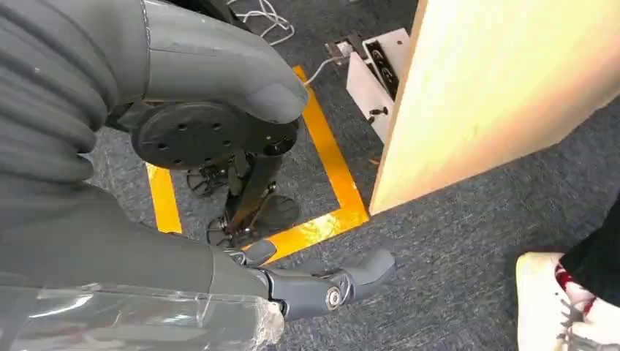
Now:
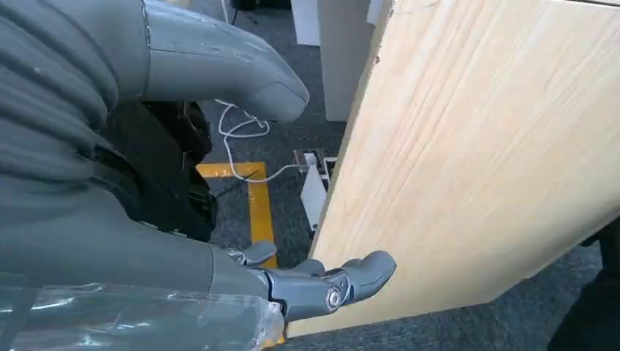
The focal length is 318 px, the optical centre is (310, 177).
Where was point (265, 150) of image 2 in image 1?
[297, 52]
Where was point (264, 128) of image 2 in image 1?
[288, 30]
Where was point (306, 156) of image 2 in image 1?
[340, 46]
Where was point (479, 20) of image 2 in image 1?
out of view
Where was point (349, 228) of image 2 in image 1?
[427, 93]
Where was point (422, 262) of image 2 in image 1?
[494, 114]
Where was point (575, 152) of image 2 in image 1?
out of view
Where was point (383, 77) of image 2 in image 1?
out of view
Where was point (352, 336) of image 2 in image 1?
[428, 201]
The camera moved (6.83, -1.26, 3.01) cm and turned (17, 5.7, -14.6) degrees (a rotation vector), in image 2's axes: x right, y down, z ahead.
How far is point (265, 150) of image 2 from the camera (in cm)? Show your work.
In image 1: (297, 52)
Lens distortion: small
Without the rotation = (297, 52) rotated by (-17, -5.7, 14.6) degrees = (286, 148)
Parallax in x = 286 - 265 = 21 px
Pixels from centre = 286 - 310 = -24 px
Depth = (focal length × move right - pixels from centre × move ahead) / parallax = (318 × 6.83 - (-24) × 3.01) / 21 = (2171.94 - (-72.24)) / 21 = 2244.18 / 21 = 106.9 cm
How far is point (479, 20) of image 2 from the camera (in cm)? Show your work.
In image 1: out of view, so can't triangulate
Depth ≈ 22.5 cm
